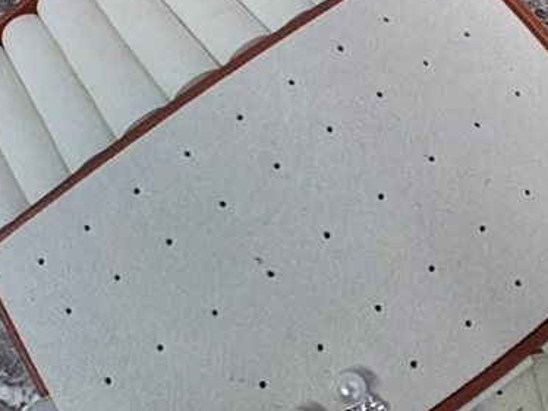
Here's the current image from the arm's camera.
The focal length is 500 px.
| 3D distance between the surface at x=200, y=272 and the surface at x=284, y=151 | 32 millimeters |
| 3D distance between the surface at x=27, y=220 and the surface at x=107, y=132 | 30 millimeters |
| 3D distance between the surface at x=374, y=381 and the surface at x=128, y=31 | 103 millimeters |
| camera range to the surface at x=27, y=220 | 112 millimeters |
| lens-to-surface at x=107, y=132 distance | 117 millimeters |
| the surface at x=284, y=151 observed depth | 110 millimeters |
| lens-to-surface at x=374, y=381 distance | 99 millimeters |
